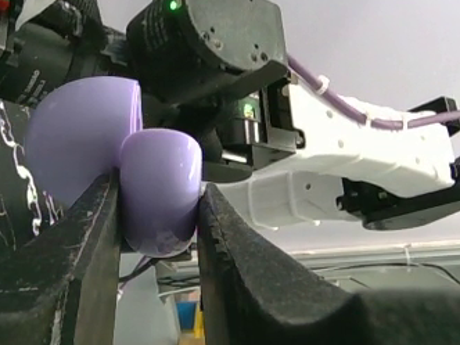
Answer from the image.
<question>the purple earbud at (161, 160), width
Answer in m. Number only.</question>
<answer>0.02</answer>
